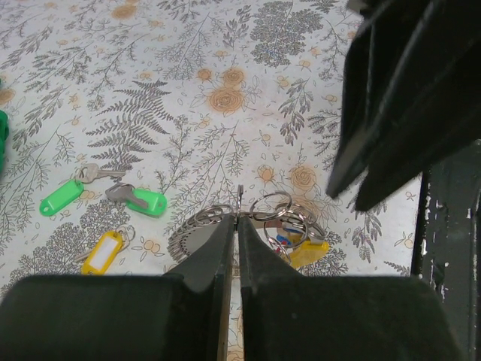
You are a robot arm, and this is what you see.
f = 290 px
Which lies at a greater distance from the gripper's fingertips, the bare metal key at (x=89, y=172) or the yellow tag at (x=98, y=262)? Answer in JSON.
Answer:
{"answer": "bare metal key"}
Looking through the camera, how would the bare metal key at (x=89, y=172) have to move, left/right, up/down and forward/back, to end up at the green tag at (x=69, y=192)? [cm] Count left and down and forward as positive. Answer in JSON.
Answer:
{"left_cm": 1.4, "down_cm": 2.1, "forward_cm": -1.3}
